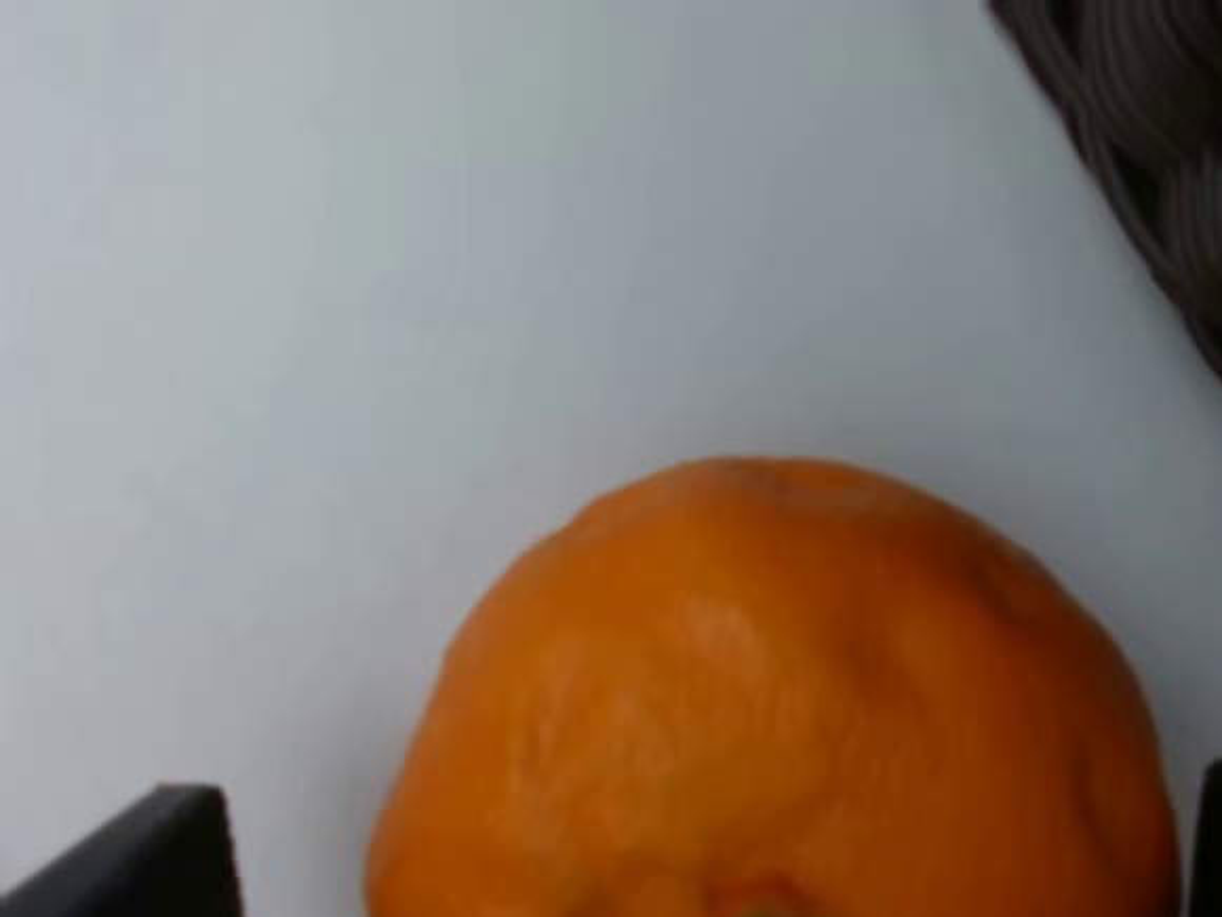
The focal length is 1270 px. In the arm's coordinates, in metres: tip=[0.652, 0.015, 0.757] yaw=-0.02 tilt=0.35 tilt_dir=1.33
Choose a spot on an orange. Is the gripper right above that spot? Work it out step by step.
Orange: at (774, 738)
Where the gripper would land: (720, 840)
Offset right in the picture ~ 0.002 m
Offset up in the picture ~ 0.014 m
Picture right, in the arm's axes = (cos(yaw), sin(yaw)) = (cos(-0.02), sin(-0.02)) = (1.000, -0.020)
Picture up, in the arm's axes = (-sin(yaw), cos(yaw)) = (0.020, 1.000)
Move = offset right * picture right + offset up * picture up = 0.002 * (1.000, -0.020) + 0.014 * (0.020, 1.000) = (0.002, 0.014) m
Target = tip + move = (0.652, 0.015) + (0.002, 0.014) = (0.654, 0.029) m
Length of the move = sqrt(0.002**2 + 0.014**2) = 0.014 m
Lined up (within 0.02 m)? 0.014 < 0.02, so yes
